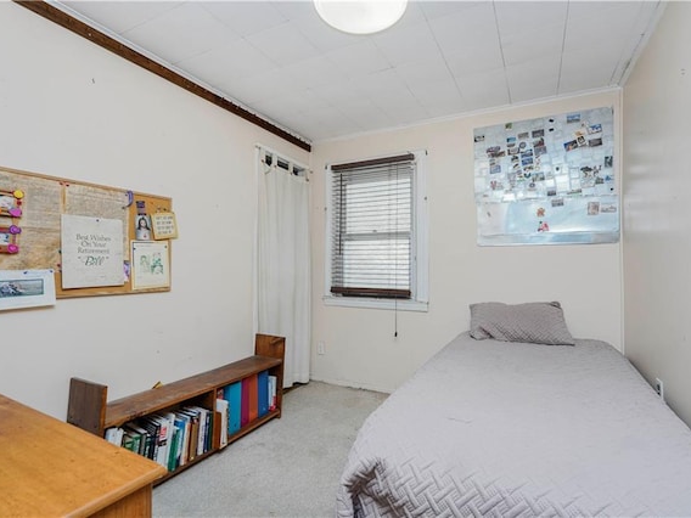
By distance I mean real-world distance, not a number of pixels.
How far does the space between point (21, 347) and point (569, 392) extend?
2.34 metres

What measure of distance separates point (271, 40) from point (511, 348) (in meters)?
2.27

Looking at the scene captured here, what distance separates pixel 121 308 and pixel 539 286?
277 centimetres

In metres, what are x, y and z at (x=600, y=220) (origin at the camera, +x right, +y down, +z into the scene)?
(1.80, -0.27, 2.47)

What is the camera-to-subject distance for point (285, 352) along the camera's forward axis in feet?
10.1

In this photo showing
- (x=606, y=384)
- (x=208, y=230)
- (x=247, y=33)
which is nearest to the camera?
(x=606, y=384)

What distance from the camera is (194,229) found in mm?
2425

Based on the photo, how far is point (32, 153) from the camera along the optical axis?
1677 mm

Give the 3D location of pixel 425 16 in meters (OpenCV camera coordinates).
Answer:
(0.41, -1.24, 1.82)

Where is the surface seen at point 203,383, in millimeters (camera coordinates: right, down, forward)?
(-868, 766, 2233)

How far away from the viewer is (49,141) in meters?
1.73

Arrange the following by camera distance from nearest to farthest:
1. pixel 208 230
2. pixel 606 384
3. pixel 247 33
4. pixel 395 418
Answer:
pixel 395 418
pixel 606 384
pixel 247 33
pixel 208 230

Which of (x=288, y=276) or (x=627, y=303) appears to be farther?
(x=288, y=276)

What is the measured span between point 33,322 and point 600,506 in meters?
2.17

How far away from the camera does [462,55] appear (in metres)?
2.14

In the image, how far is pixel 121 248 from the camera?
6.58 ft

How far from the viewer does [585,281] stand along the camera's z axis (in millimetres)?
2523

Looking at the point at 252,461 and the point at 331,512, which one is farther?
the point at 252,461

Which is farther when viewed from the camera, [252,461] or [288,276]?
[288,276]

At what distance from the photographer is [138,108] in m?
2.11

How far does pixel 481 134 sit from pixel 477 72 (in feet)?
2.08

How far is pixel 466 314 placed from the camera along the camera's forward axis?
289 cm

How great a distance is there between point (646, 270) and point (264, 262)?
256 cm
